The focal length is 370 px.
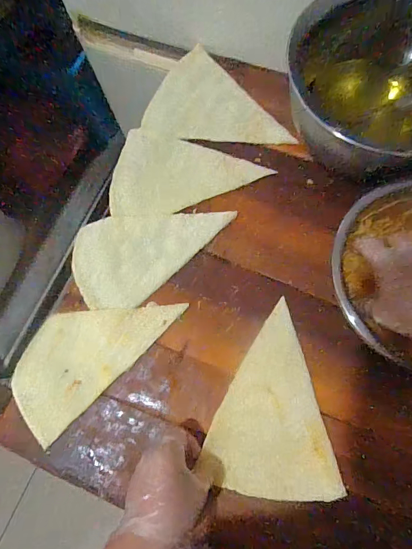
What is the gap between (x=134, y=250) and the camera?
537mm

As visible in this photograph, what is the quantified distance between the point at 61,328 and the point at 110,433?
159 mm

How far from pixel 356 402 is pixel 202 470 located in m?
0.207

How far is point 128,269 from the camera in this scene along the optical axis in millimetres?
531

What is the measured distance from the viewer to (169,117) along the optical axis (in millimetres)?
601

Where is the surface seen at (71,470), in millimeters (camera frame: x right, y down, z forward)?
(-171, 249, 465)

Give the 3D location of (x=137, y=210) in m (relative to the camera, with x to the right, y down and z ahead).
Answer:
(-0.104, -0.097, 0.552)

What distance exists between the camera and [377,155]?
1.716 feet

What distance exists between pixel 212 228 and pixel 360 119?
10.60 inches

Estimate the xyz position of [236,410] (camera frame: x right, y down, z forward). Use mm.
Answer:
(40, 180, 485)

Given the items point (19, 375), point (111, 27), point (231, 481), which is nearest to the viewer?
point (231, 481)

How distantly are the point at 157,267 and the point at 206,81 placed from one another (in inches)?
12.77

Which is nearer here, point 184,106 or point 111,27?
point 184,106

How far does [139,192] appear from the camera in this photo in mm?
560

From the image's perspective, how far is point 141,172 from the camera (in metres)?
0.570

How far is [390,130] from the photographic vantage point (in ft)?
1.691

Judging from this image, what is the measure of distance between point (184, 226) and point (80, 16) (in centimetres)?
50.4

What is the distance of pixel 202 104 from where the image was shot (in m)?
0.600

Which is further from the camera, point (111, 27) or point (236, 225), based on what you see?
point (111, 27)

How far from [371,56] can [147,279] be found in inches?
17.47

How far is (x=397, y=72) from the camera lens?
50.9 cm

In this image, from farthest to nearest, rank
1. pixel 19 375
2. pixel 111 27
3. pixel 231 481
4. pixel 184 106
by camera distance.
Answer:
pixel 111 27, pixel 184 106, pixel 19 375, pixel 231 481

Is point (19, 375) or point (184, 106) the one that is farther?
point (184, 106)
